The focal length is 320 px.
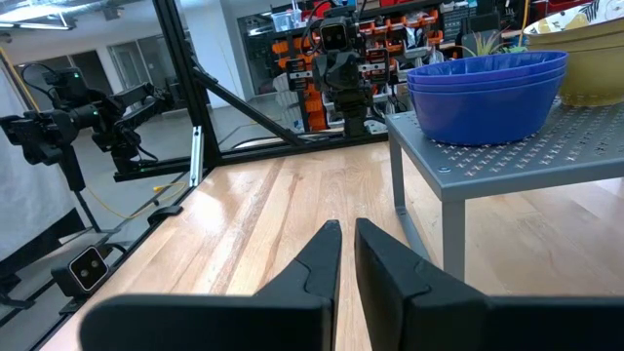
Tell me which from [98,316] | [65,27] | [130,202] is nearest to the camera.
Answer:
[98,316]

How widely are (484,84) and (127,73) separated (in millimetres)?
4747

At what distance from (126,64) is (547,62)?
15.640ft

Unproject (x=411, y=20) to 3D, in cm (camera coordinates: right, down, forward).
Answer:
(65.2, -102.7, 206.0)

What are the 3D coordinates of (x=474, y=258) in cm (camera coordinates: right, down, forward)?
(16.8, 8.5, 32.5)

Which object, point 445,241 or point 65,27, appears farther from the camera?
point 65,27

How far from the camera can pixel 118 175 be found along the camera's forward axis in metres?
0.785

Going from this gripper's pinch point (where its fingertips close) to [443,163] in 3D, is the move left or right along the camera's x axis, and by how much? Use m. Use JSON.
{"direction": "right", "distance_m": 0.087}

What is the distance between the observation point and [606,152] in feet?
0.663

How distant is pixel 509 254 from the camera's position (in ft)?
1.050

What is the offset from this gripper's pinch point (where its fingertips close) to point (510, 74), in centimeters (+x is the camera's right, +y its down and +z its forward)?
(12.3, -8.7, 10.1)

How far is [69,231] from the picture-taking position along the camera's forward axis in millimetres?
2030

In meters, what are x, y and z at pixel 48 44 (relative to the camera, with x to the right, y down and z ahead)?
(-3.306, -1.653, 3.885)

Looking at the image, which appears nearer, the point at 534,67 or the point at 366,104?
the point at 534,67

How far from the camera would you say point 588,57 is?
258 mm

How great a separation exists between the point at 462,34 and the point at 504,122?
9.167 ft

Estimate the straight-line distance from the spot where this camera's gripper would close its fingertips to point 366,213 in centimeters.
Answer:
35.2

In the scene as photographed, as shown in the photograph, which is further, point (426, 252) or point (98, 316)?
point (426, 252)

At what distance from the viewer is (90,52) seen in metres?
3.931

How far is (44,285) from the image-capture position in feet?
5.605

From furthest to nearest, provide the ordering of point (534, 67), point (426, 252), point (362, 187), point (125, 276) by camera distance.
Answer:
point (362, 187) → point (125, 276) → point (426, 252) → point (534, 67)

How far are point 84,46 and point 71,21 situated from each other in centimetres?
29.0

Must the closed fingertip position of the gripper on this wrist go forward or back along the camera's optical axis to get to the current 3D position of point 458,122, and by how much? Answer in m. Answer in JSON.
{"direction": "forward", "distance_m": 0.129}

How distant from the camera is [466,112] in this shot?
0.753 ft

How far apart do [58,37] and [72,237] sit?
3.219 meters

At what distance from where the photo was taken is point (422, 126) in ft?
0.891

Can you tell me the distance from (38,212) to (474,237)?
2.319m
